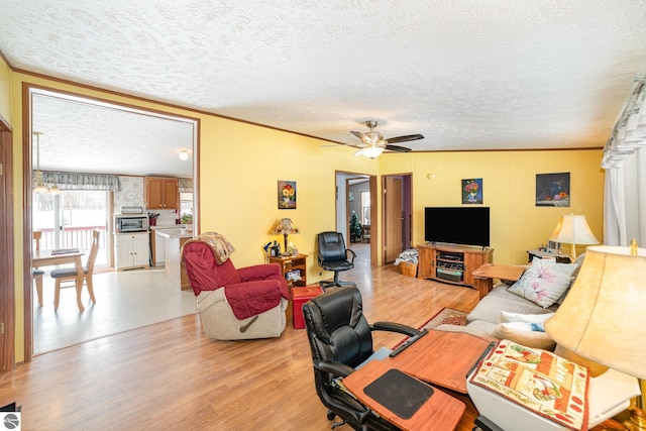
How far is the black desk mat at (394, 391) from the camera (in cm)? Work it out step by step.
Edges: (378, 377), (422, 406)
Actual size ≈ 20.1 cm
Size in pixels = √((422 - 378)² + (406 - 377)²) = 53 px
Focal length ≈ 280 px
Depth = focal length · actual size / size in pixels = 280 · 20.1 / 53 = 106.2 cm
